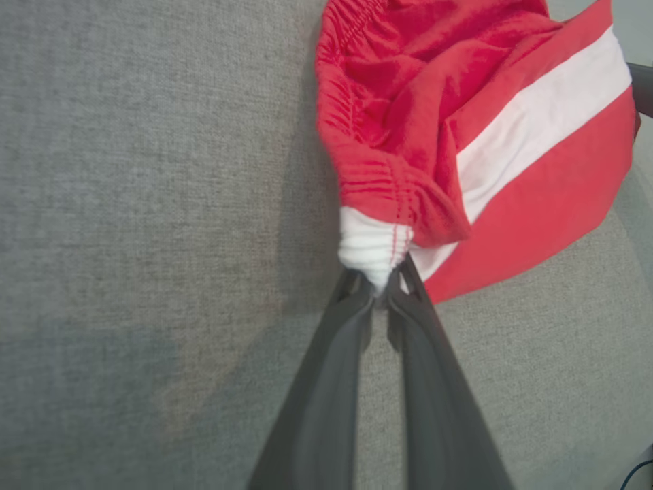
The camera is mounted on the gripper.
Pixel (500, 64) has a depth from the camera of 141 mm.
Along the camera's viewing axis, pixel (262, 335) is 114 mm out.
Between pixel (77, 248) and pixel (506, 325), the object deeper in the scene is pixel (506, 325).
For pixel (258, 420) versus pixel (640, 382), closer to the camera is pixel (258, 420).
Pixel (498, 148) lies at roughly 134 mm from the camera.
